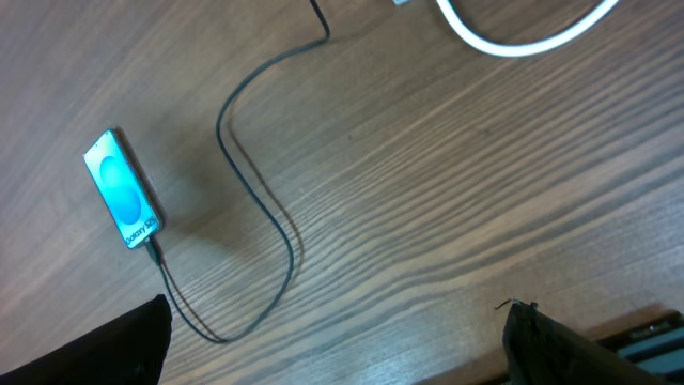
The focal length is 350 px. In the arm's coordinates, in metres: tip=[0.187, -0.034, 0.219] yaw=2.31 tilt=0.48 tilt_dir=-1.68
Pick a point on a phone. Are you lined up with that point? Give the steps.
Phone: pixel (134, 213)
Where the gripper would land: (422, 211)
Offset right in the image ≈ -0.349 m
Offset up in the image ≈ -0.018 m
Image right, in the arm's axes = (cos(yaw), sin(yaw)) = (cos(2.31), sin(2.31)) = (-0.674, 0.739)
Image up, in the arm's axes = (-sin(yaw), cos(yaw)) = (-0.739, -0.674)
Move = offset right × image right + offset up × image up = -0.349 × (-0.674, 0.739) + (-0.018) × (-0.739, -0.674) = (0.249, -0.246) m
New position = tip + move = (0.187, -0.034) + (0.249, -0.246) = (0.436, -0.280) m
Length of the move = √(0.249² + (-0.246)²) = 0.350 m
Lined up (within 0.02 m)? 0.350 ≥ 0.02, so no
